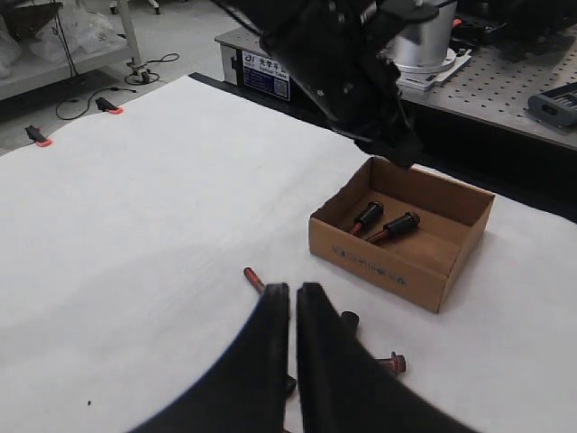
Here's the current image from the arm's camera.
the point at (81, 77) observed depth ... 2840 mm
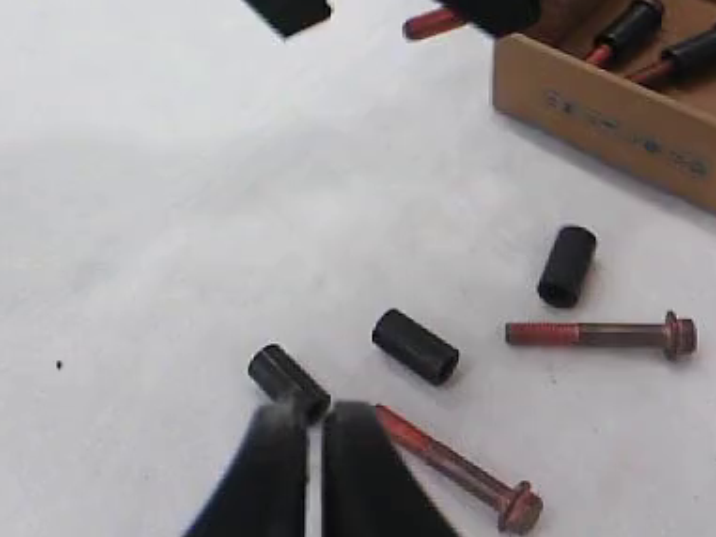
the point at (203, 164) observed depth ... 476 mm
